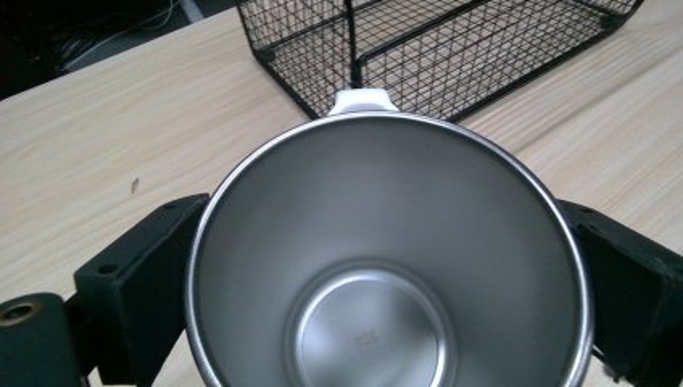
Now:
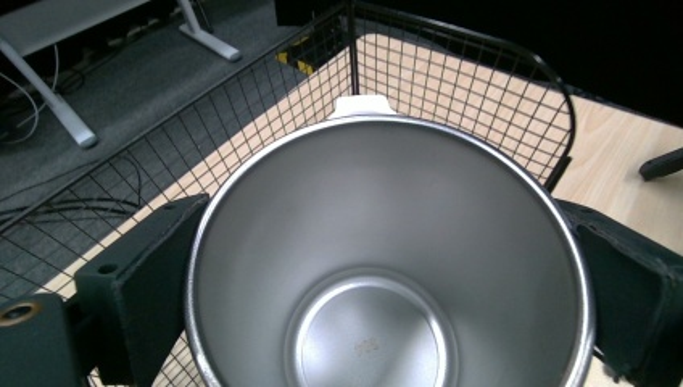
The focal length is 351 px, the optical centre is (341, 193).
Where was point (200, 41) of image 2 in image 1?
out of view
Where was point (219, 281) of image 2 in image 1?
moved
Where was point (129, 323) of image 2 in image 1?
on the gripper
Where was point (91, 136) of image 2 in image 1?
hidden
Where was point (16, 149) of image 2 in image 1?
[151, 35]
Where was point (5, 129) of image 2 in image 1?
[145, 19]
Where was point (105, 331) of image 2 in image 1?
on the gripper
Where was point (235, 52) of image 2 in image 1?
out of view
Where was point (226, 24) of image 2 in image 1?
out of view
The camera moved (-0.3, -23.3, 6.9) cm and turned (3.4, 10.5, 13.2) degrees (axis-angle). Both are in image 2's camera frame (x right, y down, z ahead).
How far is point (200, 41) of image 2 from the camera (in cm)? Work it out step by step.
Match in image 1: out of view, so can't triangulate
Estimated depth ≈ 193.5 cm
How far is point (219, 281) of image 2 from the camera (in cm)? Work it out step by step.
Match in image 1: it moved, so can't triangulate
Estimated depth ≈ 8.5 cm
